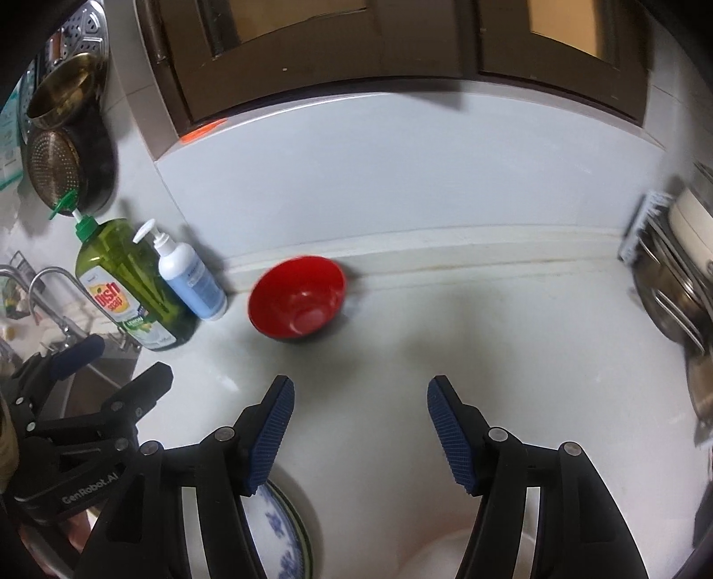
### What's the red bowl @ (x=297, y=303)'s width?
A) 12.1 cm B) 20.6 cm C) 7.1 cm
A

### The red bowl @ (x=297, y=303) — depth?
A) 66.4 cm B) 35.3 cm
B

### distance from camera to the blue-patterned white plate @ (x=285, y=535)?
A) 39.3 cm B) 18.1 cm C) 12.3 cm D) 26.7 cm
B

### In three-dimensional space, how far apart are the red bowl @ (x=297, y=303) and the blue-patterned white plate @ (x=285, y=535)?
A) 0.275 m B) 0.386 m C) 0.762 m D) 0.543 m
A

